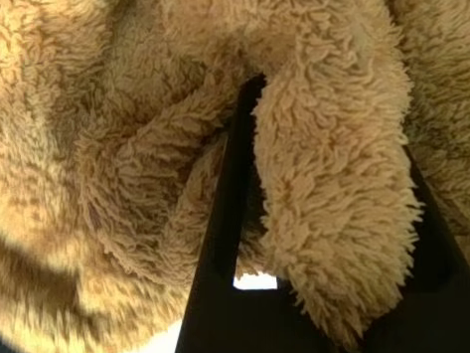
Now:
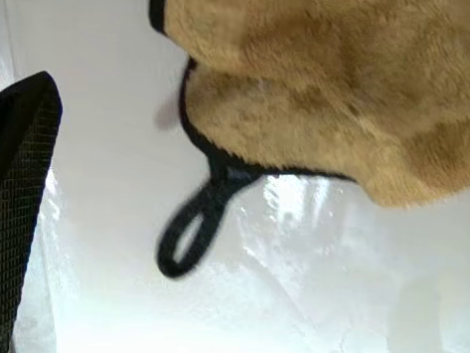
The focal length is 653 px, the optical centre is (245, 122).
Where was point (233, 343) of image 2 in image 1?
out of view
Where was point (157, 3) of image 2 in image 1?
out of view
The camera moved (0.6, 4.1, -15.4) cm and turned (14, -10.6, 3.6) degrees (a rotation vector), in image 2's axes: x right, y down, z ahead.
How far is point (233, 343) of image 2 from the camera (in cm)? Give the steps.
Same point in image 1: out of view, so can't triangulate
Depth: about 29.2 cm
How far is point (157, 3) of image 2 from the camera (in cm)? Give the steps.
Same point in image 1: out of view, so can't triangulate
Depth: about 24.5 cm
